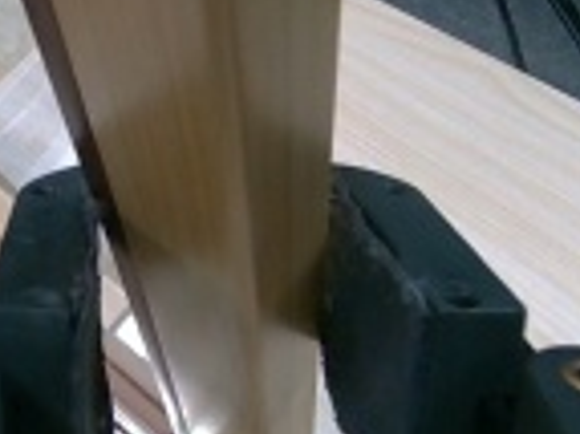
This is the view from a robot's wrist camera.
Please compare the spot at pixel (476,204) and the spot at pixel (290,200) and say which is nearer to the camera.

Measured from the camera, the closer of the spot at pixel (476,204) and the spot at pixel (290,200) is the spot at pixel (290,200).

